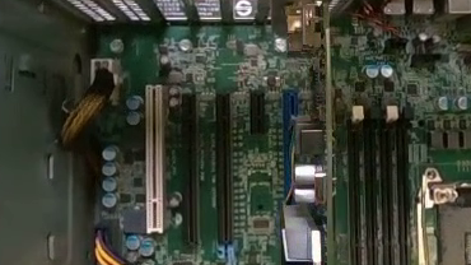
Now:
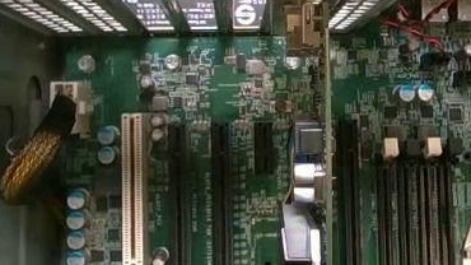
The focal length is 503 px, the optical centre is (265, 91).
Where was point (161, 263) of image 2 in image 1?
[175, 203]
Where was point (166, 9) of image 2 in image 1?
[182, 3]
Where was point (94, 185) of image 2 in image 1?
[123, 143]
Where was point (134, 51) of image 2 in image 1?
[154, 36]
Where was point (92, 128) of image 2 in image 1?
[121, 96]
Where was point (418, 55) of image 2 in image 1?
[382, 41]
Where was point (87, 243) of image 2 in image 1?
[117, 188]
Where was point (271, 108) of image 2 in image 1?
[264, 83]
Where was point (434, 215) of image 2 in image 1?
[394, 169]
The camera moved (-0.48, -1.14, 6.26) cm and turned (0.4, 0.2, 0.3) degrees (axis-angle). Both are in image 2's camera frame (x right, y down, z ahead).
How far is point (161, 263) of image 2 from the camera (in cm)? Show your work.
In image 1: (175, 203)
Lens distortion: small
With the camera's turn undone = (175, 203) rotated by (-0.4, -0.2, -0.3) degrees = (174, 207)
Parallax in y = 207 - 263 = -56 px
Pixels from centre = 207 - 91 = 116 px
Depth = (focal length * move down - pixels from centre * move ahead) / parallax = (503 * (-1.14) - 116 * 6.26) / (-56) = (-573.42 - 726.16) / (-56) = -1299.58 / (-56) = 23.2 cm
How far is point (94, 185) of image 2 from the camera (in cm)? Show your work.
In image 1: (123, 143)
Lens distortion: small
With the camera's turn undone = (123, 143) rotated by (-0.4, -0.2, -0.3) degrees = (121, 147)
Parallax in y = 147 - 185 = -38 px
Pixels from centre = 147 - 91 = 56 px
Depth = (focal length * move down - pixels from centre * move ahead) / parallax = (503 * (-1.14) - 56 * 6.26) / (-38) = (-573.42 - 350.56) / (-38) = -923.98 / (-38) = 24.3 cm
